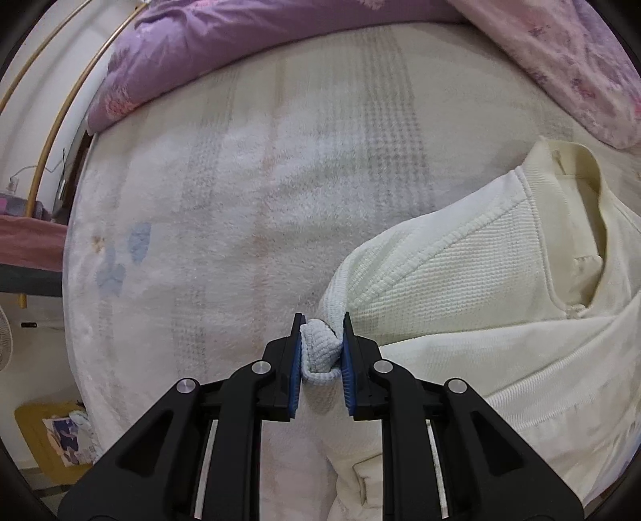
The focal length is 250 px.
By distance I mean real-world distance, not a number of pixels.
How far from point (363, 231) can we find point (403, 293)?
0.063 metres

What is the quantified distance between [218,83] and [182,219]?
7.63 inches

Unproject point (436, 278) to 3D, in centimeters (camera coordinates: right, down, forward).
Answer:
(6.6, 1.2, 12.8)

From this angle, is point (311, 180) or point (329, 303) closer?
point (329, 303)

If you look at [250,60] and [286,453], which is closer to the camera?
[286,453]

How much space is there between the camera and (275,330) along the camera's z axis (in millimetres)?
186

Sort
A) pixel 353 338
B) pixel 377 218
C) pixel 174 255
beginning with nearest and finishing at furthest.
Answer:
1. pixel 353 338
2. pixel 377 218
3. pixel 174 255

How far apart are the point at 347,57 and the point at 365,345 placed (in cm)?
27.9

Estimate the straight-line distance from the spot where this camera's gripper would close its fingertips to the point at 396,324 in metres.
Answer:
0.046

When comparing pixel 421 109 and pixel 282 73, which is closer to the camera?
pixel 421 109

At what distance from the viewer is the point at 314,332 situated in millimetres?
112

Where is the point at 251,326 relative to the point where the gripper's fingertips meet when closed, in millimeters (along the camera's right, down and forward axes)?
(-55, 22, 60)

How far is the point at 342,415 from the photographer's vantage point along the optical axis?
11.2 cm

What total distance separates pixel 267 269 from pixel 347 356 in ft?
0.392

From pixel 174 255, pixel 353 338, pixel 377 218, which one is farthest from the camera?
pixel 174 255

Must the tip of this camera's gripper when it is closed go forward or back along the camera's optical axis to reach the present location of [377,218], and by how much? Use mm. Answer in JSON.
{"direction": "forward", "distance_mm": 46}

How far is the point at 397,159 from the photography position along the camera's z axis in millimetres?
178

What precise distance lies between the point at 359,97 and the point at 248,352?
24.9 cm

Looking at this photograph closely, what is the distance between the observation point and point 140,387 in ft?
0.733

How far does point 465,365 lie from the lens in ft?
0.419

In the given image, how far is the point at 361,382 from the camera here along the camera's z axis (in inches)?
2.91

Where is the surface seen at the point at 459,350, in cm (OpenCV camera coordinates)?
(8.8, 5.8, 12.9)

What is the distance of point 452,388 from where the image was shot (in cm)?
6.3

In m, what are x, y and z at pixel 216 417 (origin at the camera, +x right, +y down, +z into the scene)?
(-0.034, 0.053, 0.064)

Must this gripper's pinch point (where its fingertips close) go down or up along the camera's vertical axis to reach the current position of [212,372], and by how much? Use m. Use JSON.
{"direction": "down", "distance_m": 0.071}

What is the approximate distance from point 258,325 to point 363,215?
0.392 feet

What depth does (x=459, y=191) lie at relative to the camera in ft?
0.532
